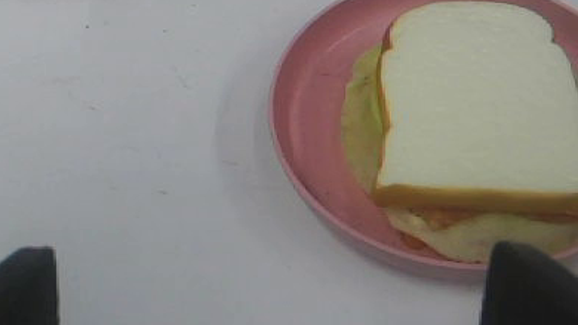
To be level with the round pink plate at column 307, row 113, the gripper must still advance thirty-one centimetres.
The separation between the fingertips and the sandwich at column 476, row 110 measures twenty-nine centimetres.
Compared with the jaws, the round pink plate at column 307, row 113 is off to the right.
